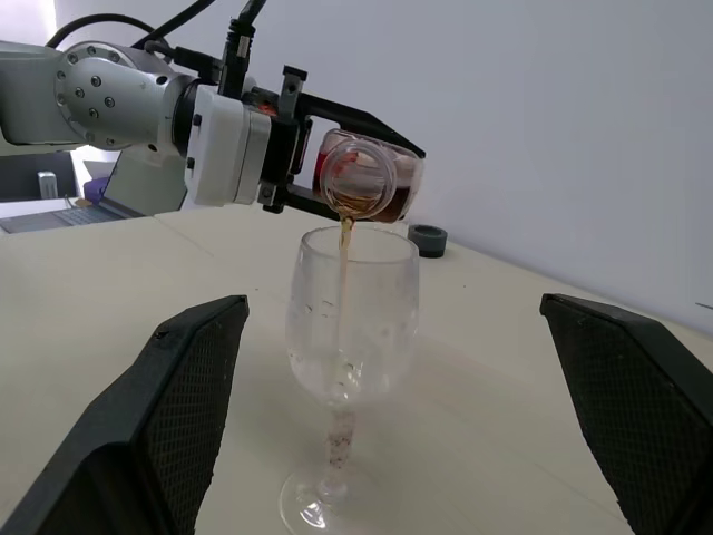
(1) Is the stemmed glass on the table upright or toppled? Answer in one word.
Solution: Upright
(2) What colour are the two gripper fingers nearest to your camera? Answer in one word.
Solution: Black
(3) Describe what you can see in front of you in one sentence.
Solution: A robot arm is tipping a clear bottle to pour a brown liquid into a stemmed glass on a pale table, with a laptop in the background.
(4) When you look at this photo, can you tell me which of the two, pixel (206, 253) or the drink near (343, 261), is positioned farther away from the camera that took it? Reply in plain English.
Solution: Pixel (206, 253) is farther.
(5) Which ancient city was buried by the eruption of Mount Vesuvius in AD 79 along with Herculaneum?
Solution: Pompeii
